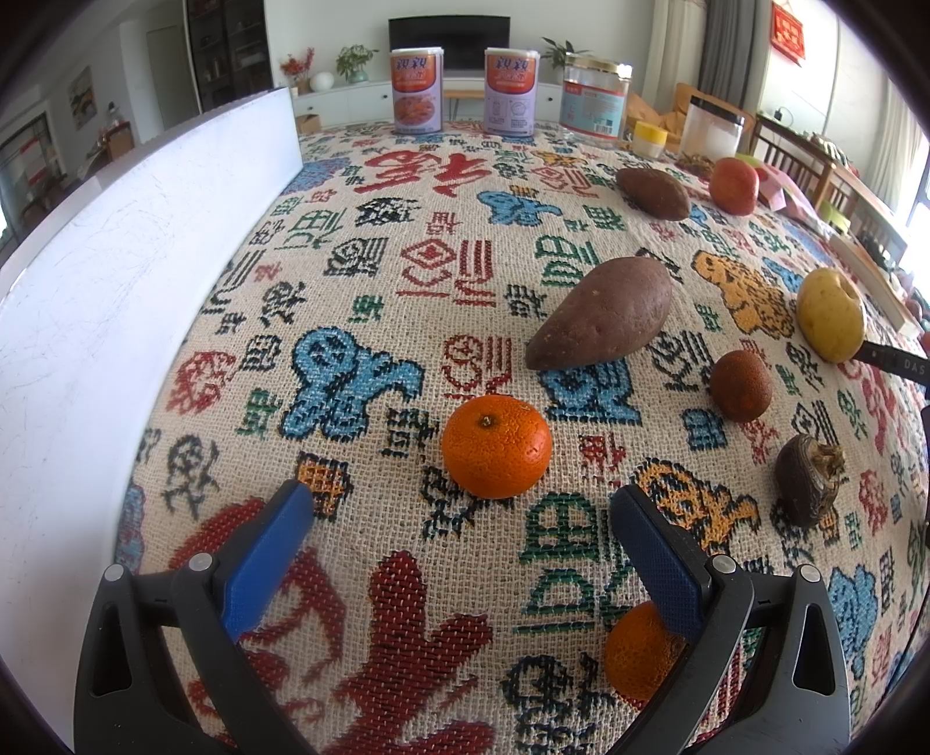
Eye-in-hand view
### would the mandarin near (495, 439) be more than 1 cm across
yes

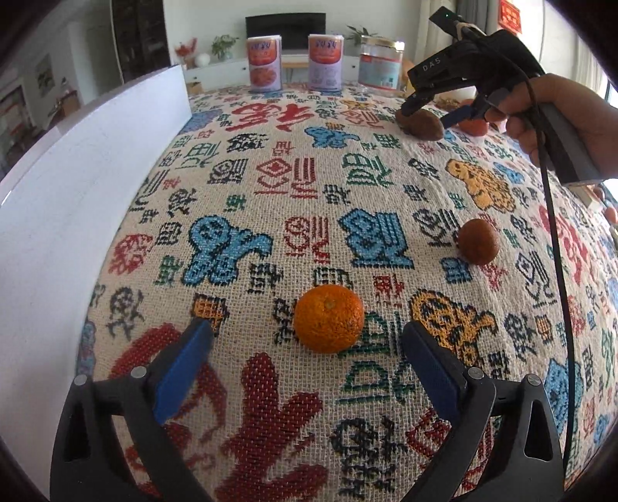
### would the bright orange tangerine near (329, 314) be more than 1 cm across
yes

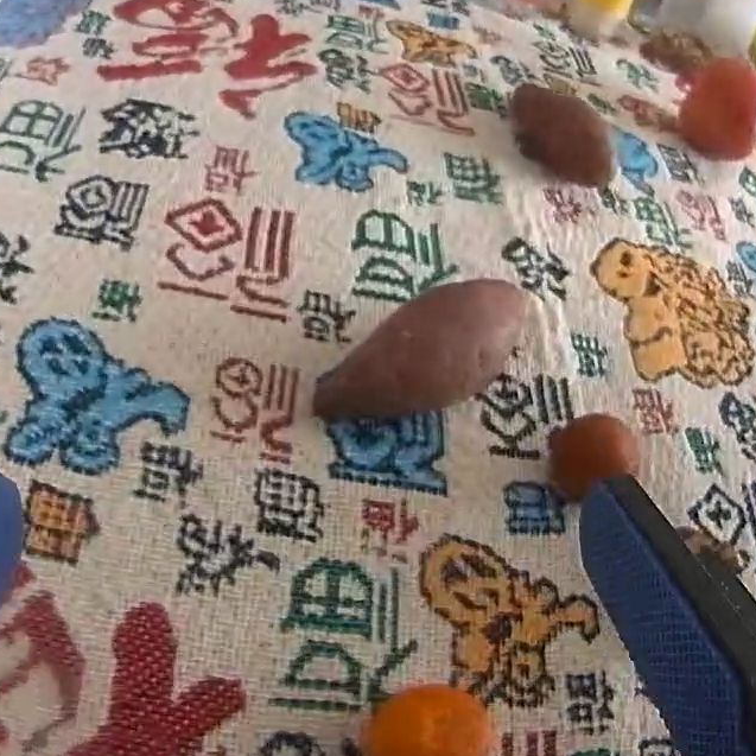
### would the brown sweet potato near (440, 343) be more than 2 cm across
yes

